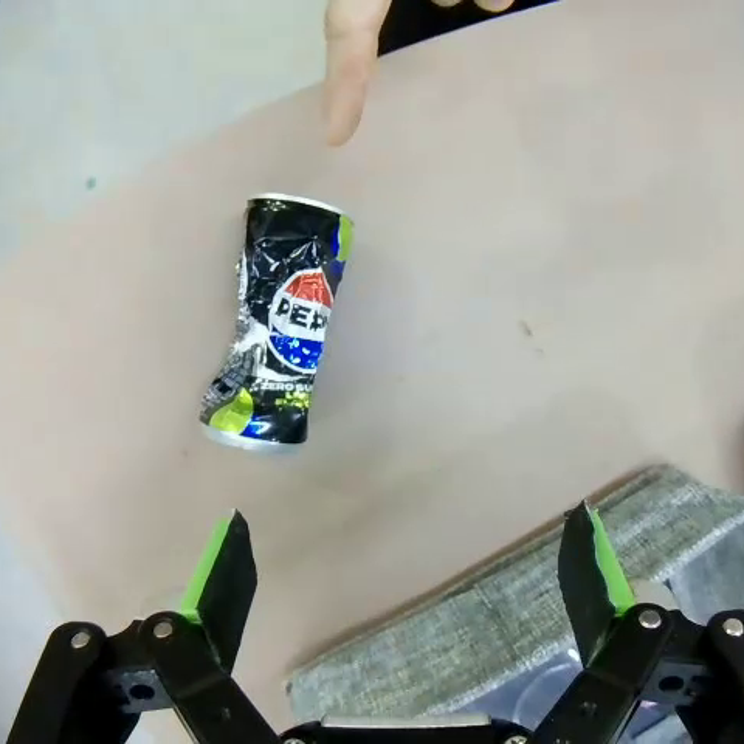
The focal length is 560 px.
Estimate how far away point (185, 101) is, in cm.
93.2
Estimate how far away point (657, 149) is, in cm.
29.2
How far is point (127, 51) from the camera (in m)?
0.909
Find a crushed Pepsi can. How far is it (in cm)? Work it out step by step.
Pixel: (276, 343)
Endpoints: (248, 447), (306, 198)
Span in the image = √((306 − 248)² + (447 − 198)²) = 256 px
Real span ≈ 11.0 cm
Depth = focal length × real span / span in the image = 560 × 11.0 / 256 = 24.1 cm
